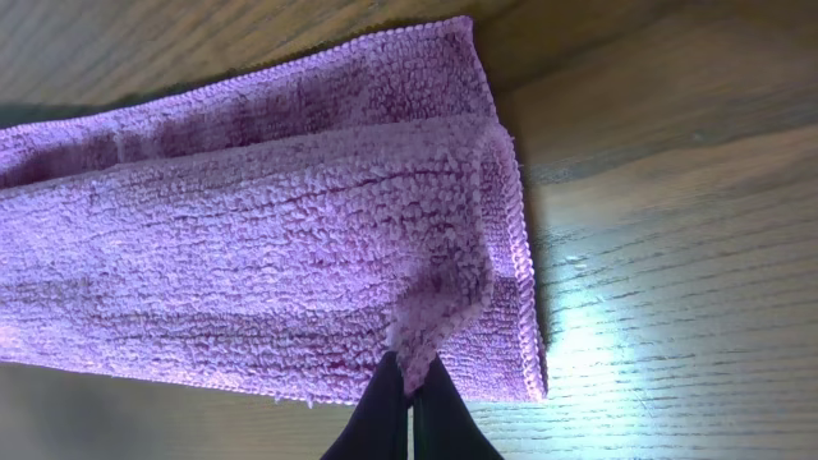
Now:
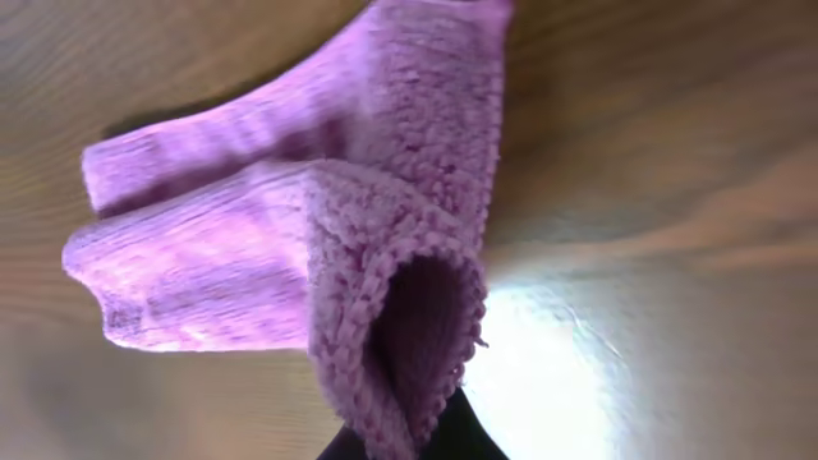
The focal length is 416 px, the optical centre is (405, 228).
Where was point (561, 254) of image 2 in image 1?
[725, 157]
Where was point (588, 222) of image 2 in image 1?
[773, 98]
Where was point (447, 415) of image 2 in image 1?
on the gripper
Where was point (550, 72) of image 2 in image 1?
out of view
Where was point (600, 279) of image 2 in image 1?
[792, 183]
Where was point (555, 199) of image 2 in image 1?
[714, 72]
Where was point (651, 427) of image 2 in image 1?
out of view
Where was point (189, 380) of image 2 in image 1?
[213, 402]
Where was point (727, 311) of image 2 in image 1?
out of view
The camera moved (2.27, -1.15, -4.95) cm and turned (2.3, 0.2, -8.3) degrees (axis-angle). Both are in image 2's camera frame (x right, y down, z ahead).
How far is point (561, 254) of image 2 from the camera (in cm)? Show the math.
Same point in image 1: (725, 157)
Lens distortion: small
Corrected for the turn = (725, 157) rotated by (-2.3, -0.2, 8.3) degrees = (727, 221)
Parallax in x = 727 - 561 = 166 px
Pixels from centre = 727 - 405 = 322 px
Depth = (focal length × move right - pixels from centre × move ahead) / parallax = (416 × 2.27 - 322 × (-4.95)) / 166 = (944.32 - (-1593.9)) / 166 = 2538.22 / 166 = 15.3 cm
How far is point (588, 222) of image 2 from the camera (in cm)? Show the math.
Same point in image 1: (773, 98)
Lens distortion: small
Corrected for the turn = (773, 98) rotated by (-2.3, -0.2, 8.3) degrees = (781, 170)
Parallax in x = 781 - 588 = 193 px
Pixels from centre = 781 - 405 = 376 px
Depth = (focal length × move right - pixels from centre × move ahead) / parallax = (416 × 2.27 - 376 × (-4.95)) / 193 = (944.32 - (-1861.2)) / 193 = 2805.52 / 193 = 14.5 cm
